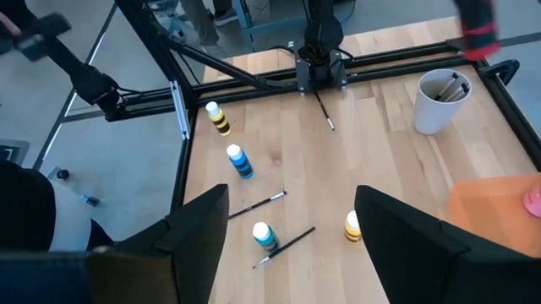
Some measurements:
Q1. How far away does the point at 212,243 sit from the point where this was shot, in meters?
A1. 0.085 m

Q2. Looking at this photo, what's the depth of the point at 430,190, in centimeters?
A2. 52.9 cm

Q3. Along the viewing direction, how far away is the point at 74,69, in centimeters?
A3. 66.1 cm

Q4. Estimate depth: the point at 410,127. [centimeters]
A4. 60.8 cm

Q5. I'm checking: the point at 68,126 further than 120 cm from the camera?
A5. yes

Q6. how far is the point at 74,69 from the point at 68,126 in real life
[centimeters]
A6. 189.0 cm

